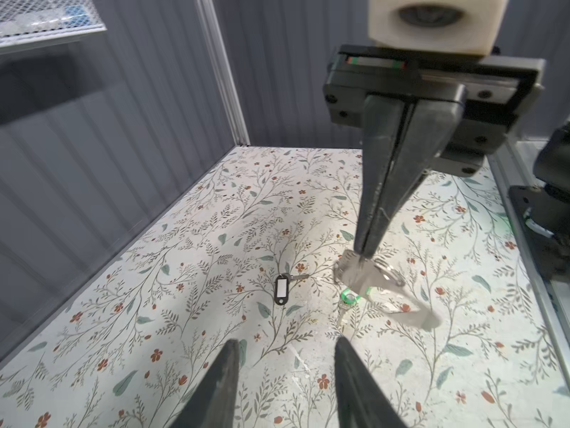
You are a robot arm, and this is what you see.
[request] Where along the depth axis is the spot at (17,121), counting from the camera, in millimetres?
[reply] Its depth is about 387 millimetres.
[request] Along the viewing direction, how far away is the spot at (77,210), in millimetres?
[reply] That's 475 millimetres.
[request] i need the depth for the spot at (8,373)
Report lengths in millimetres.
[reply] That's 364 millimetres.
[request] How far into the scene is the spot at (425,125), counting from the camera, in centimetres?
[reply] About 11.6 centimetres from the camera.
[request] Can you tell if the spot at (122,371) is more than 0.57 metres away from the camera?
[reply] no
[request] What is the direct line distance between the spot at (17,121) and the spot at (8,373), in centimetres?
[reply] Looks like 36.6 centimetres.
